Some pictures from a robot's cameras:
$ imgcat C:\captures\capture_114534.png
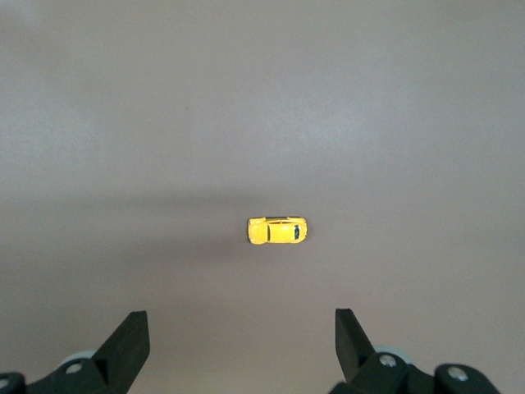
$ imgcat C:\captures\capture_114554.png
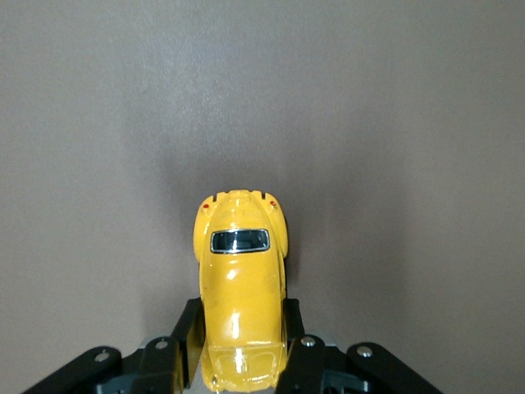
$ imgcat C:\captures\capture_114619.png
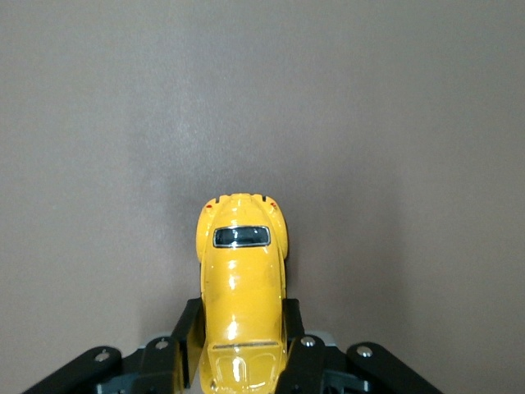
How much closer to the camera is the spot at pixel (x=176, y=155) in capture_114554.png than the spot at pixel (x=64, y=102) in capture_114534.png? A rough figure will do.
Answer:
40 cm
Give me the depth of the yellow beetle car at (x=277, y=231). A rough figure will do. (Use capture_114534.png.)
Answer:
56 cm
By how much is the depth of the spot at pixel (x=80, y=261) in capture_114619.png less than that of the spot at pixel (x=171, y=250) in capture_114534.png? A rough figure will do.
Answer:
43 cm
